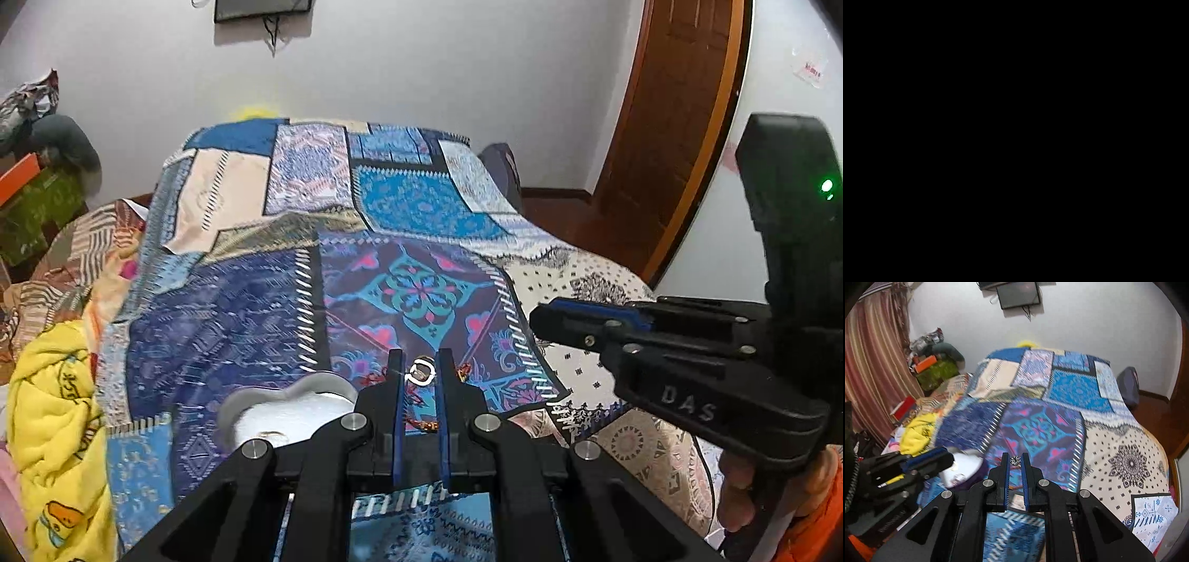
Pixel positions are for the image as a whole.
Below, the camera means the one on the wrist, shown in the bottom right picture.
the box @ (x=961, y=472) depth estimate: 8.9 inches
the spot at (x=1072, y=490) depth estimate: 7.9 inches
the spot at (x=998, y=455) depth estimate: 10.8 inches
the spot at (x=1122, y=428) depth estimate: 9.9 inches
